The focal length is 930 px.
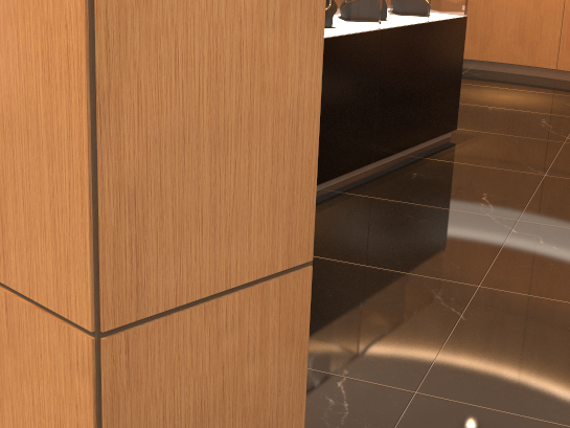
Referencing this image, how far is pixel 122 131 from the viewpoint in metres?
1.14

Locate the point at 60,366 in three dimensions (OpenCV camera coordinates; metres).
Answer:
(-0.30, 0.20, 1.27)

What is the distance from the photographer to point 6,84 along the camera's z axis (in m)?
1.22

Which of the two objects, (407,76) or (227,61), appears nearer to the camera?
(227,61)

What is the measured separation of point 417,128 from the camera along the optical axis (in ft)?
19.5

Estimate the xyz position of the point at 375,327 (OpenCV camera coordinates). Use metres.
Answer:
(0.34, 0.42, 3.46)

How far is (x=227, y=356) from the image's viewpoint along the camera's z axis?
1375 mm

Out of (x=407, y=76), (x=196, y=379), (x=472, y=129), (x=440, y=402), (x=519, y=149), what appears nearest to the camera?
(x=196, y=379)

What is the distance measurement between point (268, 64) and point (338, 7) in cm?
367

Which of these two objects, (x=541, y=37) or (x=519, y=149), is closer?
(x=519, y=149)

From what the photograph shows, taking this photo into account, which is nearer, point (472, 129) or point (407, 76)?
point (407, 76)

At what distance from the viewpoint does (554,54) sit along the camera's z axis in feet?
29.9

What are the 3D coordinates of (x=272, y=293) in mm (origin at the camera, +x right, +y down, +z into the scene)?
(-18, 120, 1412)

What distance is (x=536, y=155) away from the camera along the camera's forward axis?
20.0 feet

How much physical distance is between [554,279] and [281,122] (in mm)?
2912

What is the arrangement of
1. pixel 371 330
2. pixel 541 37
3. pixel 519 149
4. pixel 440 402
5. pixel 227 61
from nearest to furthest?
pixel 227 61 → pixel 440 402 → pixel 371 330 → pixel 519 149 → pixel 541 37

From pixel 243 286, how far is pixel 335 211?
3.41 m

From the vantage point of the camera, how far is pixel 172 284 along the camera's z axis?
1.26 meters

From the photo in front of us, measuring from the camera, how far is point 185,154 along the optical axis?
4.00 ft

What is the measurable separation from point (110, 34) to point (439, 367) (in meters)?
2.31

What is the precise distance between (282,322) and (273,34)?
0.45 metres

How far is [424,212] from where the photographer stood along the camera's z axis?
4804 millimetres

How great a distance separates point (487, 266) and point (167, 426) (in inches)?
117
